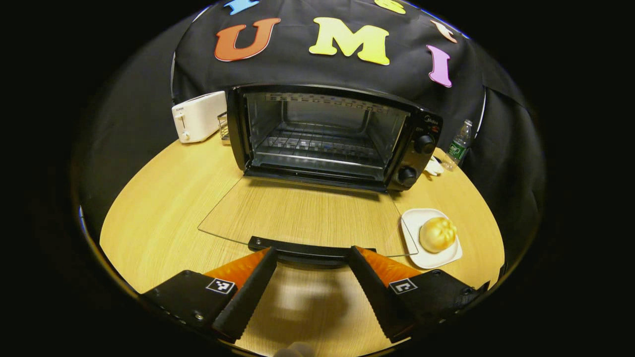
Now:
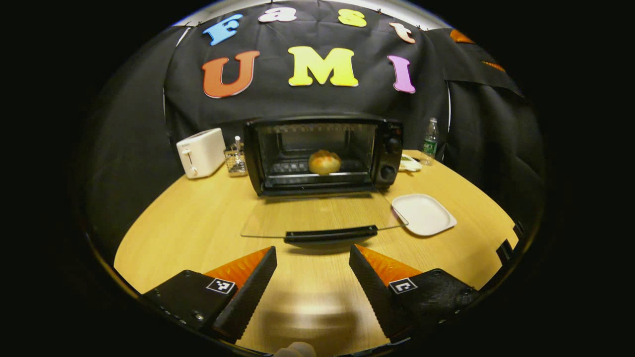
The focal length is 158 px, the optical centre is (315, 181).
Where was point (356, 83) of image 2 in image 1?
[387, 62]
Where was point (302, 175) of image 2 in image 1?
[300, 157]
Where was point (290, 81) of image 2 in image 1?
[311, 49]
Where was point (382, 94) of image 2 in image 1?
[414, 79]
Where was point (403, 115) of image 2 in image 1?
[434, 107]
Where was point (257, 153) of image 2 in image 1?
[244, 125]
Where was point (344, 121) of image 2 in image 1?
[365, 98]
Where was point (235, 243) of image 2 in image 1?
[204, 233]
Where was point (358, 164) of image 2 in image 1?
[373, 154]
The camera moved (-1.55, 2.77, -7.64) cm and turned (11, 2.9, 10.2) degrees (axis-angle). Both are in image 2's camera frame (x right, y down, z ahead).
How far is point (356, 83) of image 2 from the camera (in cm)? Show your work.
Match in image 1: (387, 62)
Lens distortion: too large to triangulate
Depth by eye ≈ 57.8 cm
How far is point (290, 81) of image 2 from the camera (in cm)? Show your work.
Match in image 1: (311, 49)
Lens distortion: too large to triangulate
Depth by eye ≈ 54.4 cm
